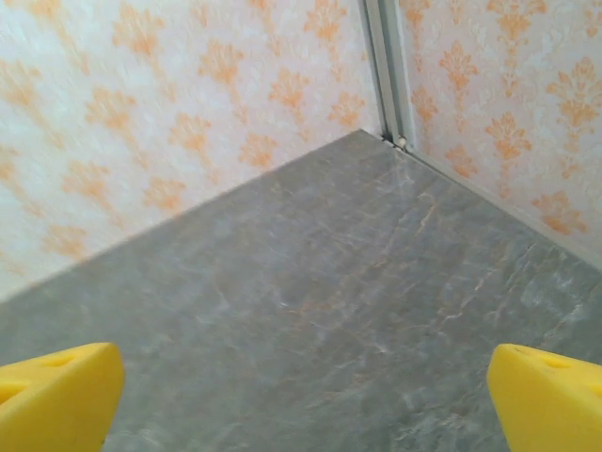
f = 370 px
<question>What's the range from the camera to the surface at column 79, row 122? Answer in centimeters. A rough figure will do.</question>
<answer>43</answer>
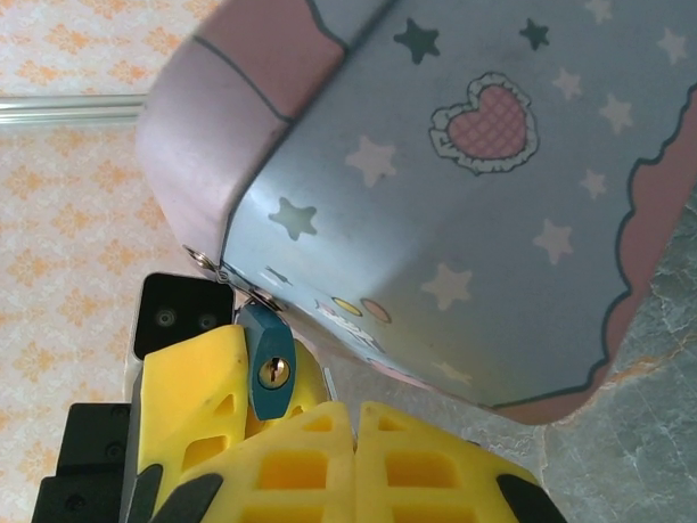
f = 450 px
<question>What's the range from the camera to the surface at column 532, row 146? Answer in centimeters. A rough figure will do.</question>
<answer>6</answer>
